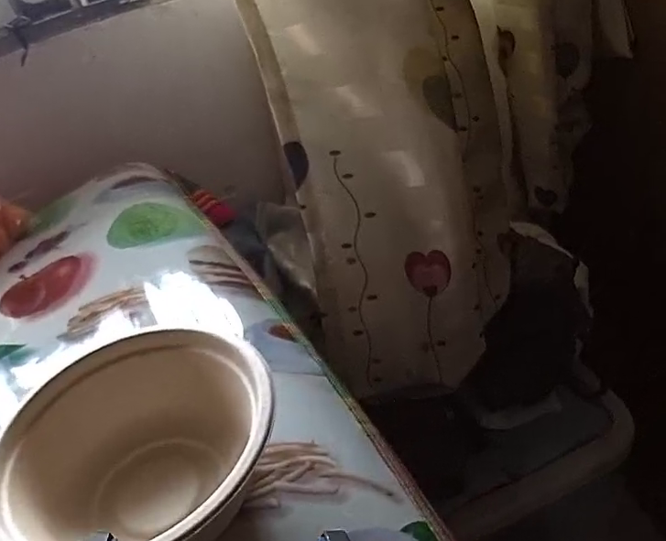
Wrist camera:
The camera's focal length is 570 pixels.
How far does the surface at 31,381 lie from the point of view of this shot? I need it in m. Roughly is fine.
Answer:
Depth: 0.32 metres.
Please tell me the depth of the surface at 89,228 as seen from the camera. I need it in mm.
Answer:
Roughly 505 millimetres from the viewpoint.
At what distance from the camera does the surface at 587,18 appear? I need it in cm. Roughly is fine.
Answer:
69 centimetres from the camera.
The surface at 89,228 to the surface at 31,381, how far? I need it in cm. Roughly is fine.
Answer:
22 centimetres or so.
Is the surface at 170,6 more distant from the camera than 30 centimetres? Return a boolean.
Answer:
true
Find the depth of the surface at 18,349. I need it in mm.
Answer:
360 millimetres.
